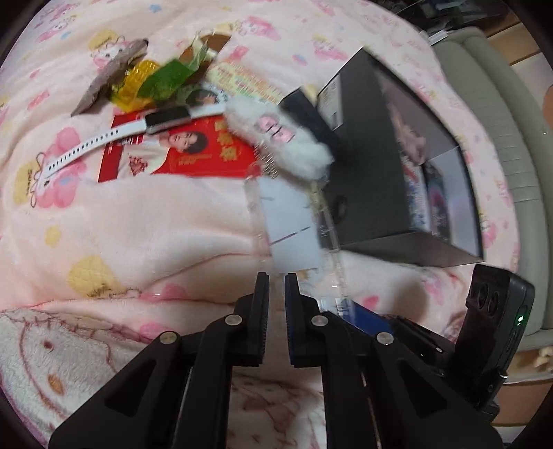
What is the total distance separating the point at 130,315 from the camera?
4.49 inches

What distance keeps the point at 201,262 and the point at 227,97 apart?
0.17 meters

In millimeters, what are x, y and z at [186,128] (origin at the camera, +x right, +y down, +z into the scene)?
(-81, -94, 170)

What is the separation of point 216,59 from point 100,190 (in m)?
0.21

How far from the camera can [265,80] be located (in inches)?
8.61

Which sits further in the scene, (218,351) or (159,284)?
(159,284)

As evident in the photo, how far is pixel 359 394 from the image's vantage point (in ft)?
0.14

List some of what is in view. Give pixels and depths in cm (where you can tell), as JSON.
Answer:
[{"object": "black open box", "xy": [373, 193]}, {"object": "grey sofa", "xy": [501, 121]}, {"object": "clear phone case", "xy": [290, 225]}, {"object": "white watch", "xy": [103, 138]}, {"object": "white plush", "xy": [293, 149], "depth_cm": 16.5}, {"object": "brown strip", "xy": [107, 79]}]

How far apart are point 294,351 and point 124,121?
0.22 metres

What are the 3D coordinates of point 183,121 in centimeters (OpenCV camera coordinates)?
(-8.4, -10.0, 16.6)

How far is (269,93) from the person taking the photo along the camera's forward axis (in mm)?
218

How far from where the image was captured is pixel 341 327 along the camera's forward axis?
0.240 ft

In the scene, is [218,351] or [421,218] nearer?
[218,351]

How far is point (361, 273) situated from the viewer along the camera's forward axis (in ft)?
0.63

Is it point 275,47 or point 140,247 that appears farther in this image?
point 275,47

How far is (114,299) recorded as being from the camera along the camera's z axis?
0.11 m

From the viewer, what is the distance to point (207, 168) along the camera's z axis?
169 millimetres

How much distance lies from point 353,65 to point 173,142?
0.24m
